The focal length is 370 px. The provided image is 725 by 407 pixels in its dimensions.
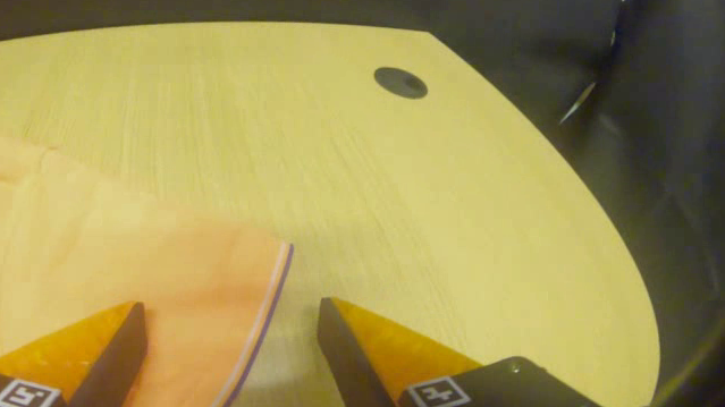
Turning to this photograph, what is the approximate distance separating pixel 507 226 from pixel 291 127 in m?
0.166

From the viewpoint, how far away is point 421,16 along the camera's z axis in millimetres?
419

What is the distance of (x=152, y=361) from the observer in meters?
0.121

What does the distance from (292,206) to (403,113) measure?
0.451 ft

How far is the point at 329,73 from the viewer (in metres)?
0.293

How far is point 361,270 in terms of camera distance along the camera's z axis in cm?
18.2

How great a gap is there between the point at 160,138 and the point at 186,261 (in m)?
0.095

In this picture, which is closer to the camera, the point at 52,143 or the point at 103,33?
the point at 52,143

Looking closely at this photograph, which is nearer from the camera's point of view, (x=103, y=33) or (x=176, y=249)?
(x=176, y=249)

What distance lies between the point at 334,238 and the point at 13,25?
390mm

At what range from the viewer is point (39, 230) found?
0.126 m

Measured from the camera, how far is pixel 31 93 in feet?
0.579

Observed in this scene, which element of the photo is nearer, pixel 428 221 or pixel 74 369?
pixel 74 369

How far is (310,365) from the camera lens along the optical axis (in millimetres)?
147

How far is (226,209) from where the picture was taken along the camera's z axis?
0.181 metres

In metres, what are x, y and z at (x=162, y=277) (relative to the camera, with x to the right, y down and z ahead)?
(-0.088, 0.042, 0.146)

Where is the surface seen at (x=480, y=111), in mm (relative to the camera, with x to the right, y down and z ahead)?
(117, -91, 325)

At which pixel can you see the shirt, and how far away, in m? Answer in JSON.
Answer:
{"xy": [3, 271], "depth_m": 0.104}
